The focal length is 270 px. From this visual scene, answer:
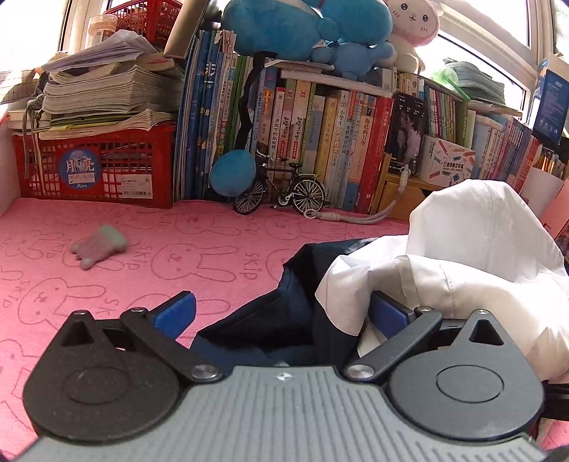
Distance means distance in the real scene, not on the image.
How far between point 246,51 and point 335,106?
0.177 metres

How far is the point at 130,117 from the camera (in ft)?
0.940

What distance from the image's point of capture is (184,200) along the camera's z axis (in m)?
0.418

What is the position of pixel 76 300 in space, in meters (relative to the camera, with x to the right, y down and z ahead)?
(-0.201, 0.068, 0.194)

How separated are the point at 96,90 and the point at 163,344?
0.375 meters

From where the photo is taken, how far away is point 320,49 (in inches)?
14.53

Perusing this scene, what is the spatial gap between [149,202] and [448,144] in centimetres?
55.1

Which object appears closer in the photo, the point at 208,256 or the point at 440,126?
the point at 208,256

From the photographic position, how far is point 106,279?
23.2 centimetres

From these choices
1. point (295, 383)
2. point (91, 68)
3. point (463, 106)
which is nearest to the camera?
point (295, 383)

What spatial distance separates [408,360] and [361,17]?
1.583 feet

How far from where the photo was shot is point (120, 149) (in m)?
0.347

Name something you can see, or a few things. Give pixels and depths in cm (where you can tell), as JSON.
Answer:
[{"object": "jacket", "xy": [473, 270]}, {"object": "small grey toy", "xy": [98, 245], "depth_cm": 26.3}, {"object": "model bike", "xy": [281, 192], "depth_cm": 44.2}, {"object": "pink bench", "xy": [149, 256], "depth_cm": 28.1}]

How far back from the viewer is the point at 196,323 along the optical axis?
212 mm

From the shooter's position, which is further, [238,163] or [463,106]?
[463,106]

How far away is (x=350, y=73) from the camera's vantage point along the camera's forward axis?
38.8 cm

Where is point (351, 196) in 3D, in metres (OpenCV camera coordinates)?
(0.126, -0.063, 0.481)

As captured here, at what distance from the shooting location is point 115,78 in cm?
26.0
